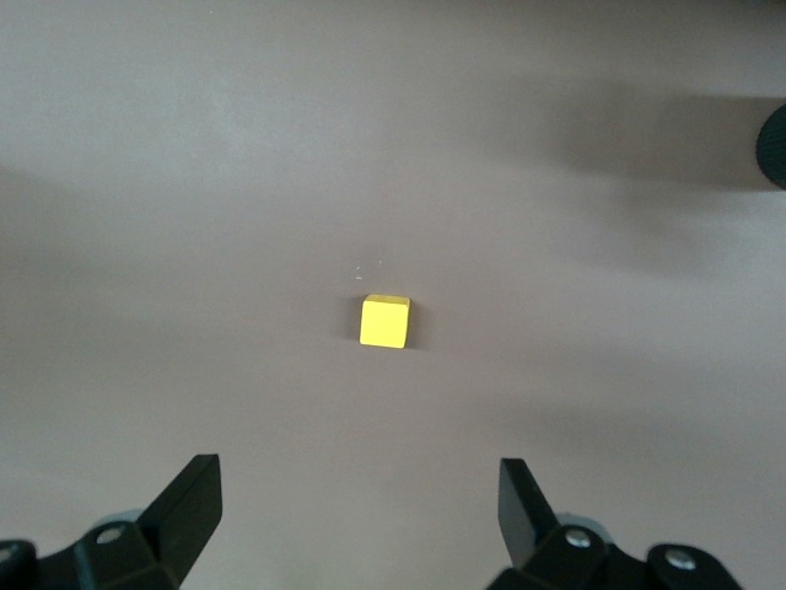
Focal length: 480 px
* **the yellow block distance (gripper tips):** 35.5 cm
